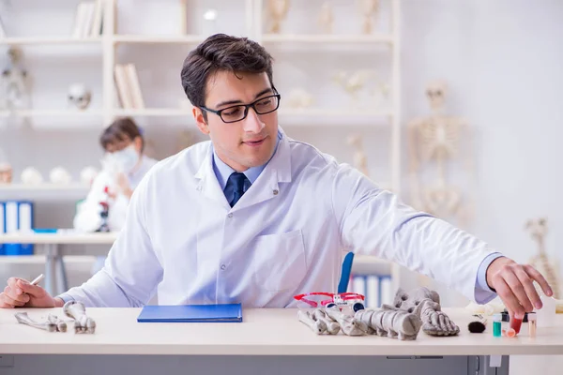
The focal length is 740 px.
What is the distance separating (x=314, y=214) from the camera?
188 cm

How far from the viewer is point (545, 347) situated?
1.35 metres

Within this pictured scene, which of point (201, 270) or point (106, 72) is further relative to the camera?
point (106, 72)

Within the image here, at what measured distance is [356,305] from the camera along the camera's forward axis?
1584 millimetres

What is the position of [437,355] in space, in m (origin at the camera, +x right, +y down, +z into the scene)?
(0.29, 0.32, 1.39)

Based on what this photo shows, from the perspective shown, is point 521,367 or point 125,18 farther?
point 125,18

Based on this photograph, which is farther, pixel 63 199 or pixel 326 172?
pixel 63 199

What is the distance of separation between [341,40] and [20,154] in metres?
2.29

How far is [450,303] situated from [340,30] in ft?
6.31

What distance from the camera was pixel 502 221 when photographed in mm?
4777

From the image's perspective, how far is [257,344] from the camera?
1329mm

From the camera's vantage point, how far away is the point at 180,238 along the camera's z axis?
189 cm

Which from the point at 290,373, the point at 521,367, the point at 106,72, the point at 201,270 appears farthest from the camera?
the point at 106,72

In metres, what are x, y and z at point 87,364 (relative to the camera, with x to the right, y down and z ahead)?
(-0.38, 0.35, 1.45)

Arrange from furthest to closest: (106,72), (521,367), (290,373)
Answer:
(106,72), (521,367), (290,373)

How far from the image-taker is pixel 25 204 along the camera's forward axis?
4660mm

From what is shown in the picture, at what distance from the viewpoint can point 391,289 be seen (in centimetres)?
456

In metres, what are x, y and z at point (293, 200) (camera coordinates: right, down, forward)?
(0.03, 0.03, 1.90)

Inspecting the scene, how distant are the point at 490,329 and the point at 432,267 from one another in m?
0.18

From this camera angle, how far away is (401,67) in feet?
15.7

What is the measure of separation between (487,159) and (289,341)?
12.1 ft

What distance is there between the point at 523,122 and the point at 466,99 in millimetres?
388

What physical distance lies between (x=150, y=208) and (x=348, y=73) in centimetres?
307
